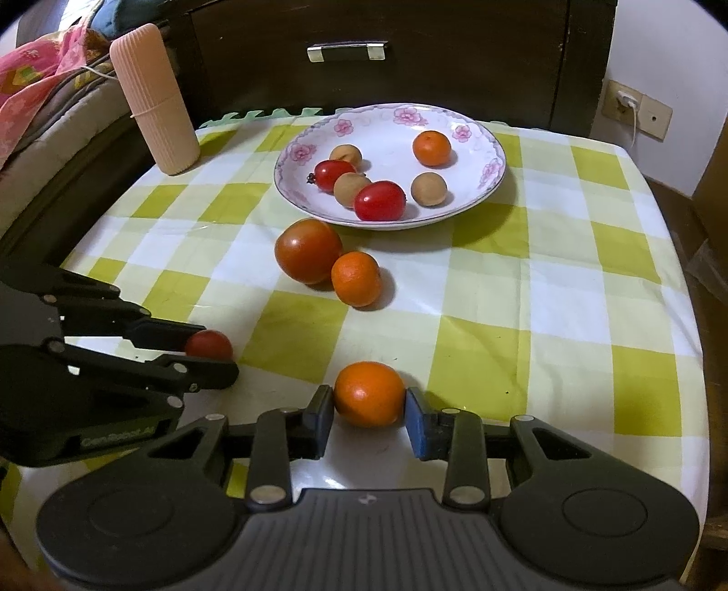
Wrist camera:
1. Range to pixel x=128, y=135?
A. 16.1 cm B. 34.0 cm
B
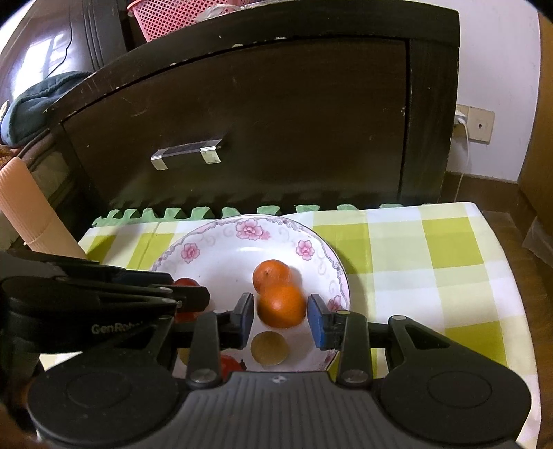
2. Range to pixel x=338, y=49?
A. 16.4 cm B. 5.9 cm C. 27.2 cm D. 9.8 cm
A
